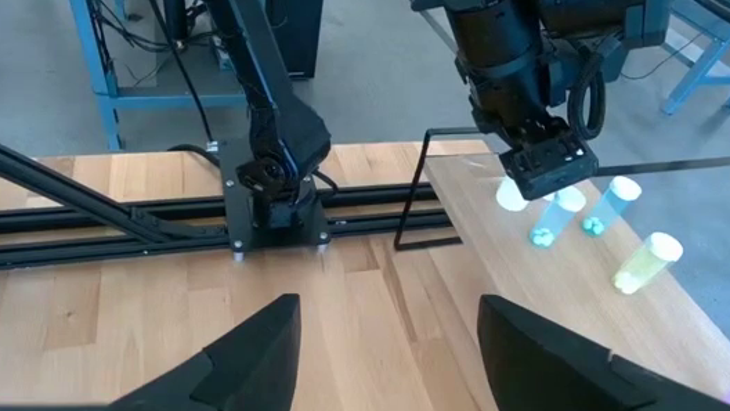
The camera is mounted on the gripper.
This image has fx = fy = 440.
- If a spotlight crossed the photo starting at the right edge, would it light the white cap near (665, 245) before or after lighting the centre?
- before
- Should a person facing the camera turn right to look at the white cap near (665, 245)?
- no
